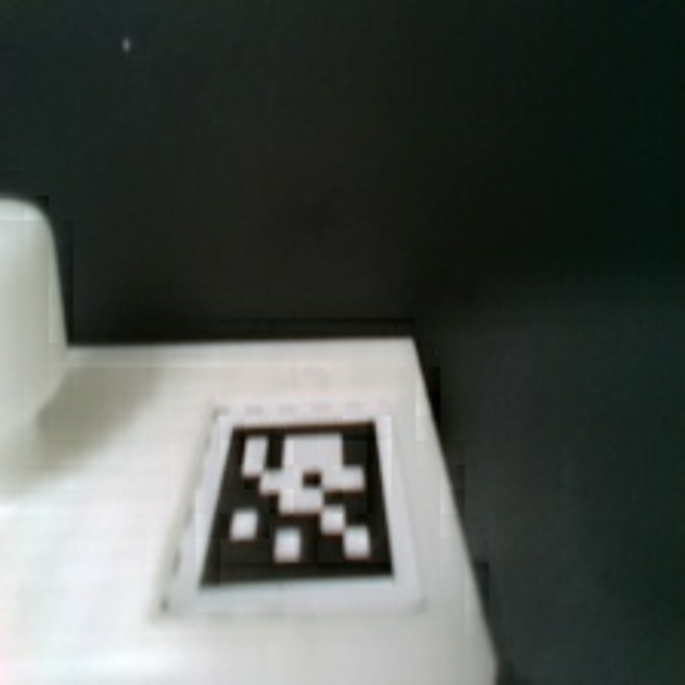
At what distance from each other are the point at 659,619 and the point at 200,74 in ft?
0.37

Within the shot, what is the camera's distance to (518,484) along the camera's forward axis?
0.10 metres

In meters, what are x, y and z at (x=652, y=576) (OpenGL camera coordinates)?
(0.065, -0.029, -0.103)

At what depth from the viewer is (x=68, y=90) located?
7.7cm

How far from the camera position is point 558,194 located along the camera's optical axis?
3.32 inches

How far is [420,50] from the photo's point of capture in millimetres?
78

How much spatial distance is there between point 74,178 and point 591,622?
0.11 meters

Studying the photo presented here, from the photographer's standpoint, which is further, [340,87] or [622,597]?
[622,597]

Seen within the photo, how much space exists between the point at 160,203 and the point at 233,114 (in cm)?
1.5

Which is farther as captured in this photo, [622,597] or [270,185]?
[622,597]

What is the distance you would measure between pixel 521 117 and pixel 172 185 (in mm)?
59

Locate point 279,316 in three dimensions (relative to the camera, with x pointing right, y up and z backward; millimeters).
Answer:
(-12, 2, -87)

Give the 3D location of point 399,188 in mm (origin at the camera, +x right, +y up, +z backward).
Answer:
(9, 14, -82)

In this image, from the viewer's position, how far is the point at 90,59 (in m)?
0.08

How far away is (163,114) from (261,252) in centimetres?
2.0

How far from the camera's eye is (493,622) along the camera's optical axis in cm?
10.4

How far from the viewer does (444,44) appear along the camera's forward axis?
0.255 ft

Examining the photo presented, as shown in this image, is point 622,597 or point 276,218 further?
point 622,597

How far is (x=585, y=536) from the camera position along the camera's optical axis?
0.10 meters

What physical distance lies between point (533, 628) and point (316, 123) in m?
0.08

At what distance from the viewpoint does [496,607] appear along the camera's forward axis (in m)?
0.10
